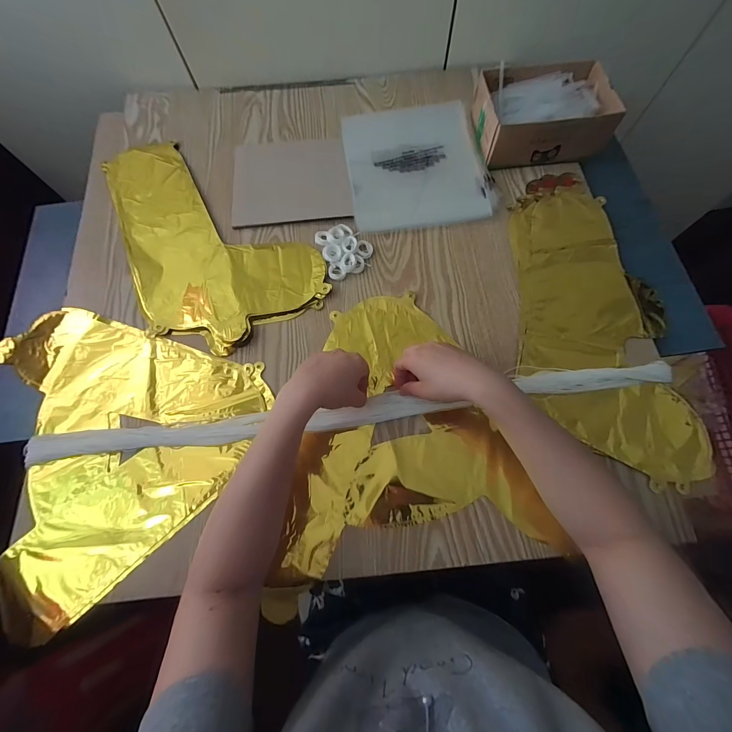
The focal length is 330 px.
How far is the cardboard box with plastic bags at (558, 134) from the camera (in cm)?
50.5
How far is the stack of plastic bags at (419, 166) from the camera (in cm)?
52.1
